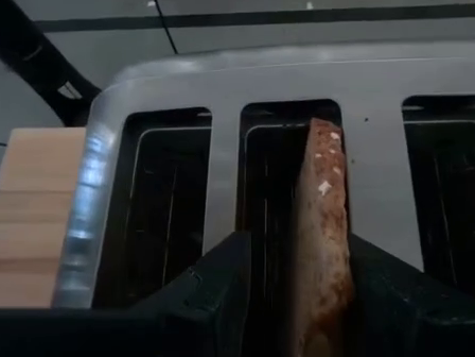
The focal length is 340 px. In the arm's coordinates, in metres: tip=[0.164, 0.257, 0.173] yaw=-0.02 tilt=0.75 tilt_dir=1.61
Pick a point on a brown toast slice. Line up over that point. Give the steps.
Brown toast slice: pixel (322, 174)
Spot straight below the gripper: (297, 248)
Offset right in the image ≈ 0.007 m
Offset up in the image ≈ 0.015 m
Image right, in the arm's axes = (cos(yaw), sin(yaw)) = (cos(-0.02), sin(-0.02)) = (1.000, -0.020)
Image up, in the arm's axes = (-sin(yaw), cos(yaw)) = (0.020, 1.000)
Move = offset right × image right + offset up × image up = 0.007 × (1.000, -0.020) + 0.015 × (0.020, 1.000) = (0.007, 0.015) m
Goal = tip + move = (0.164, 0.257) + (0.007, 0.015) = (0.171, 0.272) m
Distance to move = √(0.007² + 0.015²) = 0.017 m
Lined up to begin with (within 0.02 m)? 0.017 < 0.02, so yes
